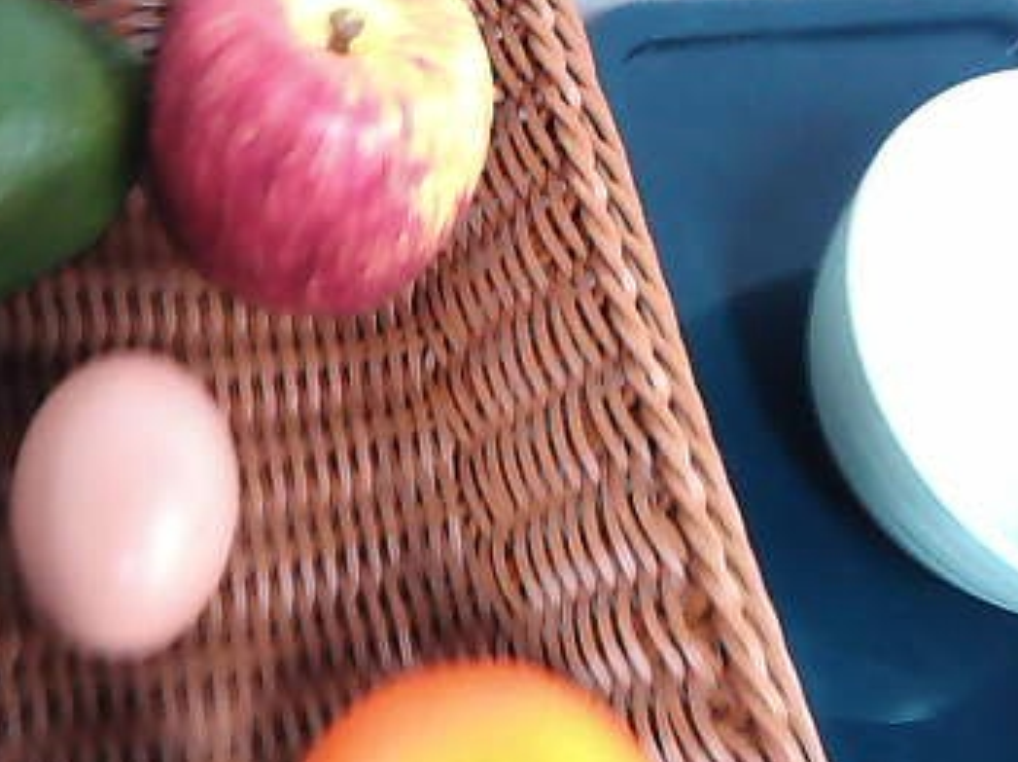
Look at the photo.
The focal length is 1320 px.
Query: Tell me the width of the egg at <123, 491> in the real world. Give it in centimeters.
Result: 4.3 centimeters
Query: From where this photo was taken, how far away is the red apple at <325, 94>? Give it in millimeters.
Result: 250 millimeters
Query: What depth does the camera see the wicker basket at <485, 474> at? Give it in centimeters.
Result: 30.4 centimeters
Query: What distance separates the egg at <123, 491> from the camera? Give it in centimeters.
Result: 25.1 centimeters
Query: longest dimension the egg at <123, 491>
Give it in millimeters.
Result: 61 millimeters
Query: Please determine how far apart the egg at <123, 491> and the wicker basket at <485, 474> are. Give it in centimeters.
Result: 9.0 centimeters
